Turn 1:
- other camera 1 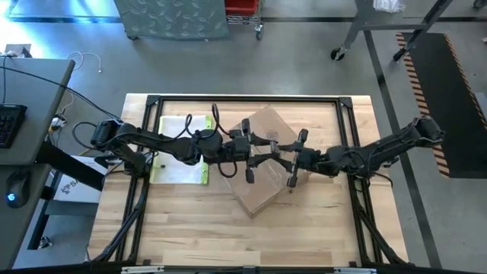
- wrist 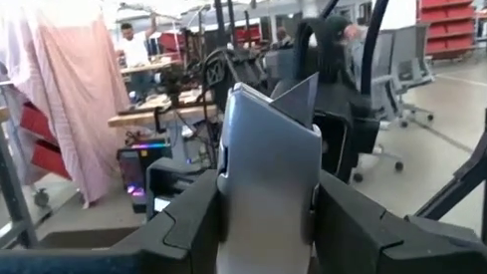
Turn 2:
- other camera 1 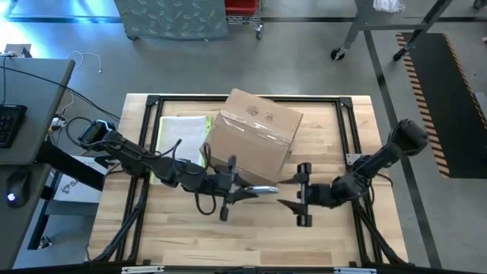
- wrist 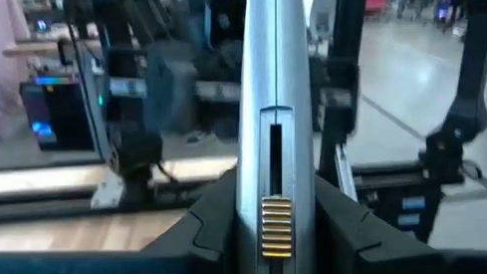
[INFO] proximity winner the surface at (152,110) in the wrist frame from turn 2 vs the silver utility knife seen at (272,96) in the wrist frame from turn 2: The silver utility knife seen at (272,96) in the wrist frame from turn 2
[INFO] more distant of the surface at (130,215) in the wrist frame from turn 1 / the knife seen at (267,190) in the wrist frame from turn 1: The surface at (130,215) in the wrist frame from turn 1
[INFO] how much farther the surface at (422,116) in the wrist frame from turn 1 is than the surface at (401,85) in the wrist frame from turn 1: 0.58m
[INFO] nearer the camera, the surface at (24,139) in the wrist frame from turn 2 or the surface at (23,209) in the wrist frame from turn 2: The surface at (23,209) in the wrist frame from turn 2
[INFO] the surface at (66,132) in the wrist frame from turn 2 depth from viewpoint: 2.23m
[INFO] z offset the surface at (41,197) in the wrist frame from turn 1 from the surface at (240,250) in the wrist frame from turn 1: 2.67m
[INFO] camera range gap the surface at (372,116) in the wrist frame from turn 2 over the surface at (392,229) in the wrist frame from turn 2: 2.87m
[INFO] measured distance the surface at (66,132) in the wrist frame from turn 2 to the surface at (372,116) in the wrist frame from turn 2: 2.52m
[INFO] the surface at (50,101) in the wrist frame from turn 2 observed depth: 2.12m
